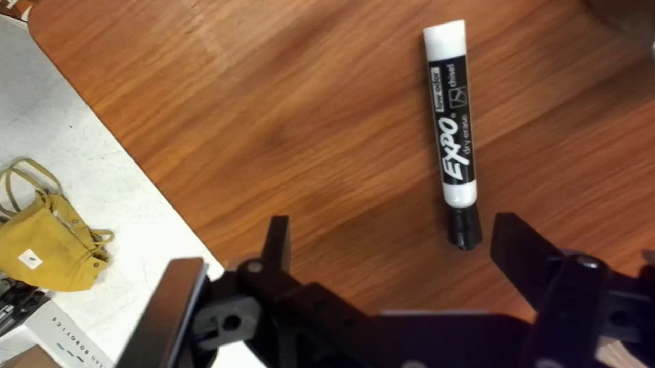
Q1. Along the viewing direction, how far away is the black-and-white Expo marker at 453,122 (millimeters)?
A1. 189 mm

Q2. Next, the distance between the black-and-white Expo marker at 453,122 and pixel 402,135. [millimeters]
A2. 29 mm

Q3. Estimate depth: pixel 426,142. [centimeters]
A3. 20.9 cm

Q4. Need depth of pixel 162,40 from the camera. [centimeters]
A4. 19.5 cm

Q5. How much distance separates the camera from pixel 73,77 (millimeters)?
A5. 203 mm

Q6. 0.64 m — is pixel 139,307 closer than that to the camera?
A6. No

